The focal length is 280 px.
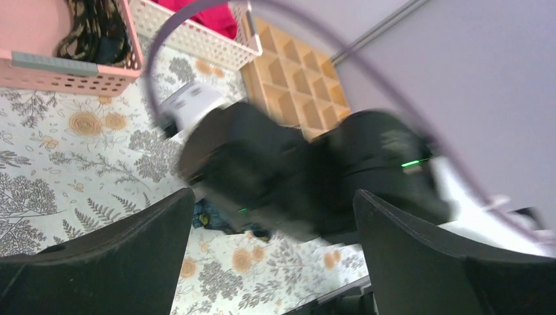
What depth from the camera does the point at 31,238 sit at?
12.30 inches

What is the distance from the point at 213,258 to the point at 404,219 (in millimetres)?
415

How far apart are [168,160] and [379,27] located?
832mm

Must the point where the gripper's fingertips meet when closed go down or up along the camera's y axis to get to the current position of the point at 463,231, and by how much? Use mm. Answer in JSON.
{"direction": "down", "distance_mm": 31}

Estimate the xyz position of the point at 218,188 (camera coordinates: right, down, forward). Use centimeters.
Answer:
(-3.8, 1.7, 17.5)

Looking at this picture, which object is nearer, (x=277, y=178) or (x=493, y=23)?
(x=277, y=178)

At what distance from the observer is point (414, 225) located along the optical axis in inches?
3.81

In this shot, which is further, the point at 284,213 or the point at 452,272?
the point at 284,213

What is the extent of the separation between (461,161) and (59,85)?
0.905 m

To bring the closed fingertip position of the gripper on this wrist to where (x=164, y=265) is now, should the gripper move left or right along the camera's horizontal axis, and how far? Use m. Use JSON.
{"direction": "left", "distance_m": 0.043}

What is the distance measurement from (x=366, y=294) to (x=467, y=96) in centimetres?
60.7

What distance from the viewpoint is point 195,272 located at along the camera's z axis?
0.432 meters

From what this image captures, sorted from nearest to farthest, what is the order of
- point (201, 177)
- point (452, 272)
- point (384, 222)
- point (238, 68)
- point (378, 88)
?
point (452, 272) → point (384, 222) → point (201, 177) → point (238, 68) → point (378, 88)

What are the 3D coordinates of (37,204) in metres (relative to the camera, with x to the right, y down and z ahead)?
(-0.284, 0.051, 0.327)

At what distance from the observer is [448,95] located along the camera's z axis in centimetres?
81.2

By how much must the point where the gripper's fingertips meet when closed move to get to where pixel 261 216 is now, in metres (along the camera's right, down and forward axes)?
(-0.011, 0.021, 0.049)

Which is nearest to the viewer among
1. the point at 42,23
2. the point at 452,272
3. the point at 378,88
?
the point at 452,272

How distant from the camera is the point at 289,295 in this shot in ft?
1.789

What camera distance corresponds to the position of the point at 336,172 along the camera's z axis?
0.185 m

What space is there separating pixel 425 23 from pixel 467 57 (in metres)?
0.171

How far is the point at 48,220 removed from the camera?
32.8 cm

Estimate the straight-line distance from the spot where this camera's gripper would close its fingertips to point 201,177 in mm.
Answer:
48

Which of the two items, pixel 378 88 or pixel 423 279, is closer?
pixel 423 279

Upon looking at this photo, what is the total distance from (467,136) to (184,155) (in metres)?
0.837

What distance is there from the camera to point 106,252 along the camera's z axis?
7.4 centimetres

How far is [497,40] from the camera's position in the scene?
741mm

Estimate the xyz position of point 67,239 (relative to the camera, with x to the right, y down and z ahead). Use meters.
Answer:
(-0.255, 0.094, 0.335)
